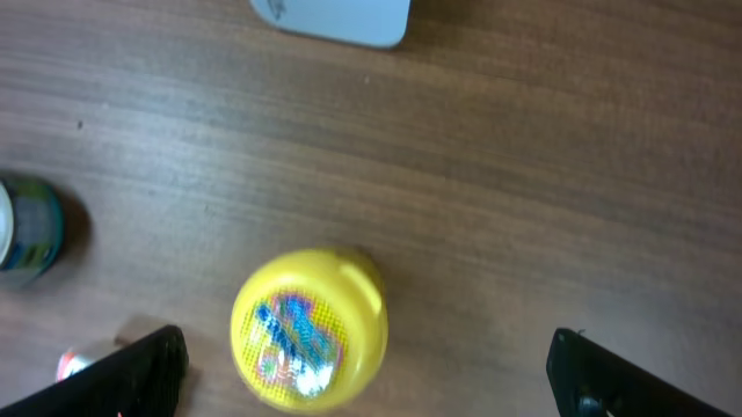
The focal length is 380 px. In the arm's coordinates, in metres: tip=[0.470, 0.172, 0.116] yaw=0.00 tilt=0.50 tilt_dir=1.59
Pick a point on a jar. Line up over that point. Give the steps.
Jar: pixel (308, 329)
Where the gripper would land: (368, 317)
Gap right in the image ≈ -0.020 m
Gap up in the image ≈ -0.004 m
Image right, in the arm's axes = (cos(yaw), sin(yaw)) = (cos(0.00), sin(0.00)) = (1.000, 0.000)
Image up, in the arm's axes = (-sin(yaw), cos(yaw)) = (0.000, 1.000)
Move = gap right × image right + gap up × image up = -0.020 × (1.000, 0.000) + (-0.004) × (0.000, 1.000) = (-0.020, -0.004) m
New position = tip + move = (0.470, 0.172) + (-0.020, -0.004) = (0.450, 0.168) m
Distance to move = √((-0.020)² + (-0.004)²) = 0.02040 m
Already lined up (within 0.02 m)? 0.02040 ≥ 0.02, so no
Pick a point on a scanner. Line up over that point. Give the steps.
Scanner: pixel (336, 16)
Where the gripper would land: (368, 317)
Gap right in the image ≈ -0.018 m
Gap up in the image ≈ 0.143 m
Image right, in the arm's axes = (cos(yaw), sin(yaw)) = (cos(0.00), sin(0.00)) = (1.000, 0.000)
Image up, in the arm's axes = (-sin(yaw), cos(yaw)) = (0.000, 1.000)
Move = gap right × image right + gap up × image up = -0.018 × (1.000, 0.000) + 0.143 × (0.000, 1.000) = (-0.018, 0.143) m
New position = tip + move = (0.470, 0.172) + (-0.018, 0.143) = (0.452, 0.315) m
Distance to move = √((-0.018)² + 0.143²) = 0.144 m
Already lined up (within 0.02 m)? 0.144 ≥ 0.02, so no
